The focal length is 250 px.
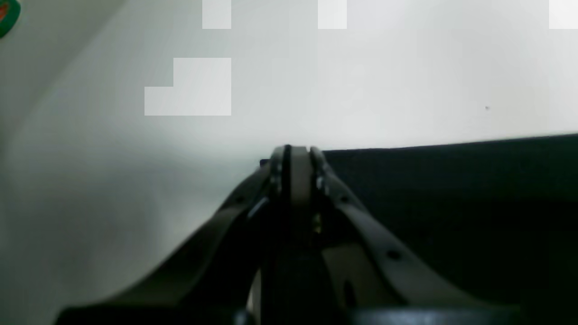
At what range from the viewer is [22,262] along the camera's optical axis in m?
0.230

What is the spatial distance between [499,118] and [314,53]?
0.182m

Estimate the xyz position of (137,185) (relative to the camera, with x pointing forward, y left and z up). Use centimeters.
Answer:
(24.1, 15.4, -2.0)

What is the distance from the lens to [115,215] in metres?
0.235

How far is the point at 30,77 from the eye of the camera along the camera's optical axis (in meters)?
0.249

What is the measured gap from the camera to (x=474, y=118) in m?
0.222

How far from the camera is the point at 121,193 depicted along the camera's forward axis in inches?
9.41

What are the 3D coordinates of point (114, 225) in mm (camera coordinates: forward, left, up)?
(234, 173, -58)

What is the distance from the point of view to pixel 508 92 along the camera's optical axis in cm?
22.2

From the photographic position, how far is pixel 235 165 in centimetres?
23.8

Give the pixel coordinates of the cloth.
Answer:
[451, 203]

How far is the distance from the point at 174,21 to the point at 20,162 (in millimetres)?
213

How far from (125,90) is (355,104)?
23.1 cm

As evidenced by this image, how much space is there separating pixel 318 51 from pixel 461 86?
142 millimetres

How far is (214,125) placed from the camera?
248 millimetres
